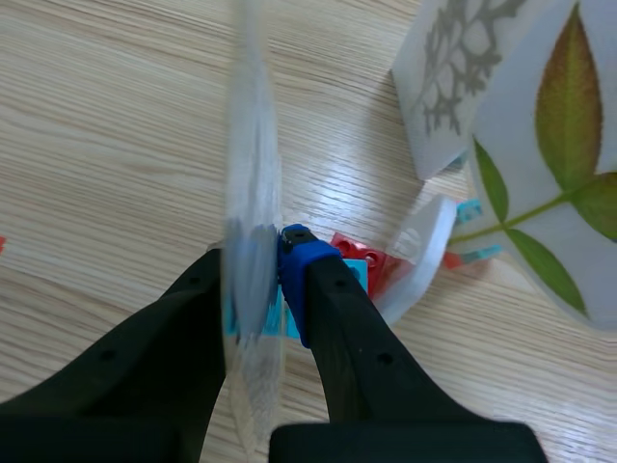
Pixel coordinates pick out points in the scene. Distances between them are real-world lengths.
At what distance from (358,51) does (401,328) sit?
197 mm

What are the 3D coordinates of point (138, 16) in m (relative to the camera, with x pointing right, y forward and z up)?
(-0.125, 0.264, 0.151)

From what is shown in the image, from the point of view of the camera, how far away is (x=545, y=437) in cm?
22.1

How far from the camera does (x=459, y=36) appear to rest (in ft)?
0.592

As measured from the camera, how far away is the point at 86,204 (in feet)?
0.750

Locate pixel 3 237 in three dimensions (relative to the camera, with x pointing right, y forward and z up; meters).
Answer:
(-0.183, 0.219, -0.005)

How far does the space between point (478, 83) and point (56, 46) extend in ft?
0.884

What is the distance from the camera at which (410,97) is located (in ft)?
0.805

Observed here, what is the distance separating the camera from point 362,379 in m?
0.061

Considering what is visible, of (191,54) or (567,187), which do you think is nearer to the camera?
(567,187)

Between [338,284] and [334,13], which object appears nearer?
[338,284]

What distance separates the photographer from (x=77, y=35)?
256 mm

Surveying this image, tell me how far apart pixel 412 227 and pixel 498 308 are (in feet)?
0.254

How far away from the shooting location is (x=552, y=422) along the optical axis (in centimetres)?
22.4

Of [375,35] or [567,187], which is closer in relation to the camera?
[567,187]

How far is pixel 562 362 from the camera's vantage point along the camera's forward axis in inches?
9.17

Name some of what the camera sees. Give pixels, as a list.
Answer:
- edge-on leaf card (253, 192)
- laminated card (253, 146)

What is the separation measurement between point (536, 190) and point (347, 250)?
10.4 centimetres
